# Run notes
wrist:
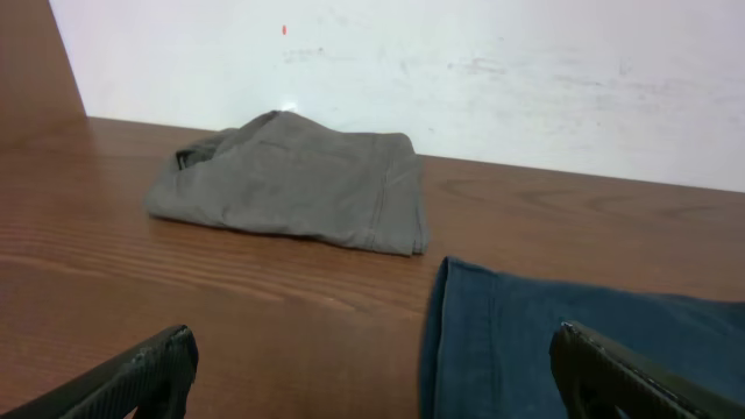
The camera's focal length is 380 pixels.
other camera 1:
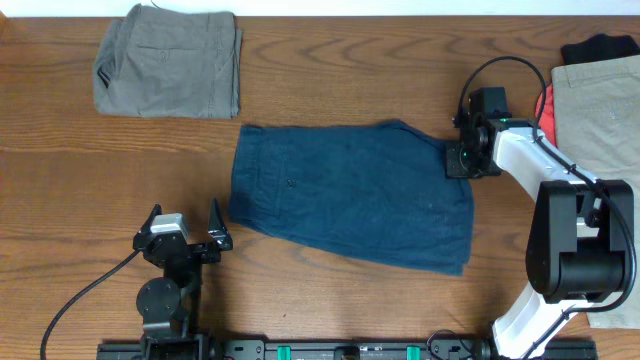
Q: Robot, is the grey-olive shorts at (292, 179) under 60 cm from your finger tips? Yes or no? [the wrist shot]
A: yes
